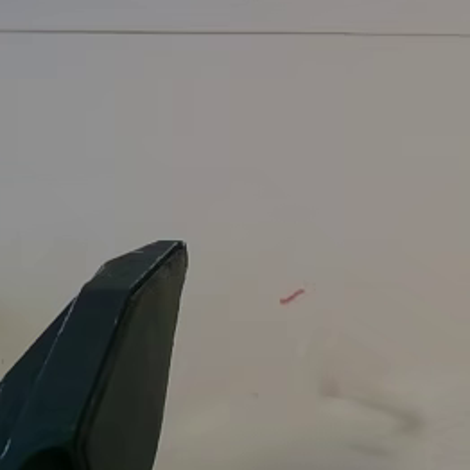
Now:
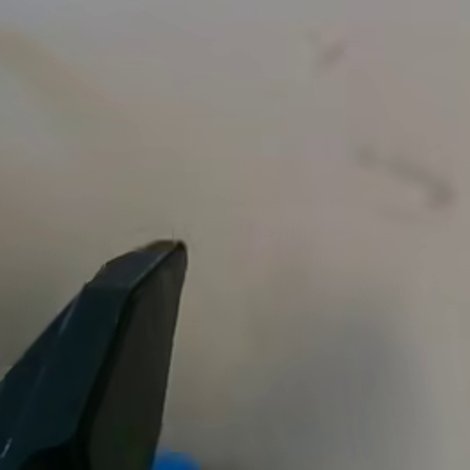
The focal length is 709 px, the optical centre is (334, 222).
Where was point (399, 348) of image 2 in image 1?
out of view
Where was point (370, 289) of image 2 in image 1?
out of view
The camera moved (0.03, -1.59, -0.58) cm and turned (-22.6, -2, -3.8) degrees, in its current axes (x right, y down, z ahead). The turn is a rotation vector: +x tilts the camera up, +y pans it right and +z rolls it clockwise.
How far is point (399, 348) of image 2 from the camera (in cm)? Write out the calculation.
Match in image 1: out of view, so can't triangulate
Depth ~ 17.9 cm
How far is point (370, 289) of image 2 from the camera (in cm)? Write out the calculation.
Match in image 1: out of view, so can't triangulate
Depth ~ 18.6 cm
